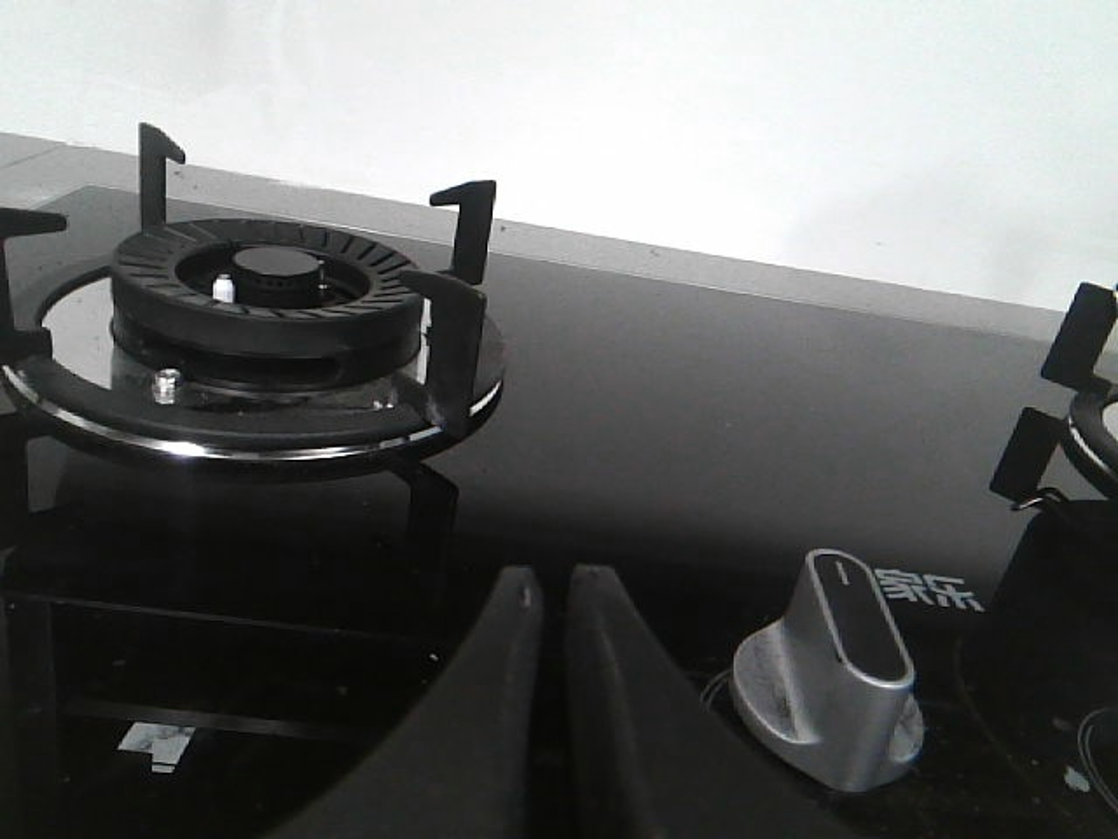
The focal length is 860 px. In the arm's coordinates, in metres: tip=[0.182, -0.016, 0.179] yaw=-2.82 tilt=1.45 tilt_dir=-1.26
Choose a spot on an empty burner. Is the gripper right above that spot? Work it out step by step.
Empty burner: at (264, 306)
Going straight down, the gripper lands: below the image
Offset right in the image ≈ -0.097 m
Offset up in the image ≈ 0.197 m
Image right, in the arm's axes = (cos(yaw), sin(yaw)) = (cos(-2.82), sin(-2.82)) = (-0.949, -0.316)
Image up, in the arm's axes = (-sin(yaw), cos(yaw)) = (0.316, -0.949)
Move = offset right × image right + offset up × image up = -0.097 × (-0.949, -0.316) + 0.197 × (0.316, -0.949) = (0.154, -0.156) m
New position = tip + move = (0.182, -0.016) + (0.154, -0.156) = (0.336, -0.172) m
Length of the move = √(0.154² + (-0.156)²) = 0.219 m
Lined up (within 0.02 m)? 0.219 ≥ 0.02, so no
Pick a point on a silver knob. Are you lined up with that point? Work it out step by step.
Silver knob: at (839, 672)
Going straight down, the gripper lands: below the image
Offset right in the image ≈ 0.062 m
Offset up in the image ≈ 0.036 m
Image right, in the arm's axes = (cos(yaw), sin(yaw)) = (cos(-2.82), sin(-2.82)) = (-0.949, -0.316)
Image up, in the arm's axes = (-sin(yaw), cos(yaw)) = (0.316, -0.949)
Move = offset right × image right + offset up × image up = 0.062 × (-0.949, -0.316) + 0.036 × (0.316, -0.949) = (-0.047, -0.054) m
New position = tip + move = (0.182, -0.016) + (-0.047, -0.054) = (0.135, -0.070) m
Length of the move = √((-0.047)² + (-0.054)²) = 0.072 m
Lined up (within 0.02 m)? 0.072 ≥ 0.02, so no
